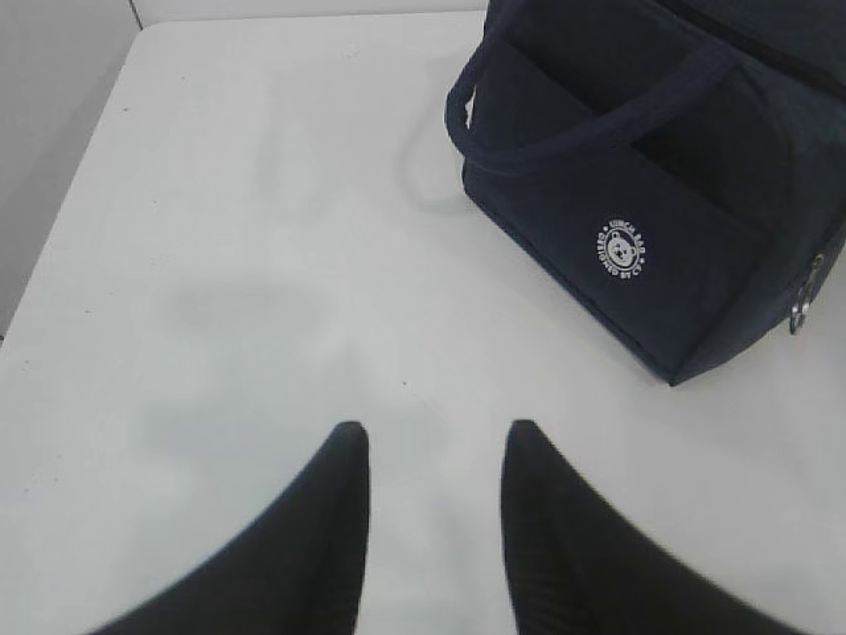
Gripper needs to face the bag at 653,144. What's the shift across and up/down?
Answer: right: 4.3 in, up: 1.2 in
to reach the white round logo do the jaws go right? Yes or no?
Answer: yes
What's the distance to the white round logo from the camera position?
Answer: roughly 14.6 in
Tell me the along-axis distance from the gripper's tips to the bag at 653,144.
Answer: roughly 8.9 in
